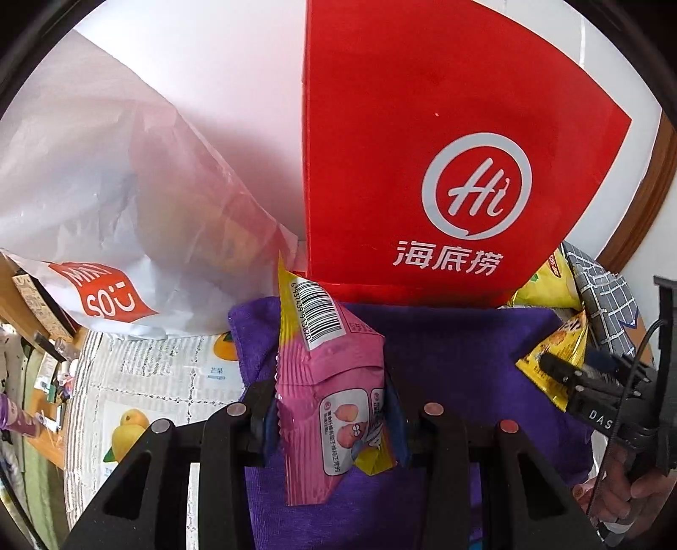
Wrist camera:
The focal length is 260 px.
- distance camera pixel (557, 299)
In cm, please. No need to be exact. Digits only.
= 26
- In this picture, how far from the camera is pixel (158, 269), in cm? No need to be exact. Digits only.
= 13
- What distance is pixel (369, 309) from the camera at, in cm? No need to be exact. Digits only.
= 22
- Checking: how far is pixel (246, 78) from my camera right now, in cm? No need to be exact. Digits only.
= 16
